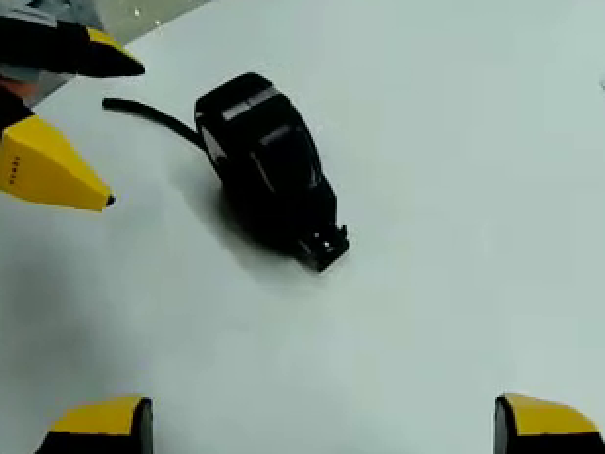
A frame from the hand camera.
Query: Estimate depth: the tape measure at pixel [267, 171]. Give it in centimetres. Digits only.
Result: 20.6
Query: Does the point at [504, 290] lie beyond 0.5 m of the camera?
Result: no
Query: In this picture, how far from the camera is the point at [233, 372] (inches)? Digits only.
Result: 8.2
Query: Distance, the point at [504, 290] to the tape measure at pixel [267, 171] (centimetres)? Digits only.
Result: 14.7
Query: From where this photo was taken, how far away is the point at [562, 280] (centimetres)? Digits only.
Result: 20.9
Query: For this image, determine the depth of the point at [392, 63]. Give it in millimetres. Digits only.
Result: 346
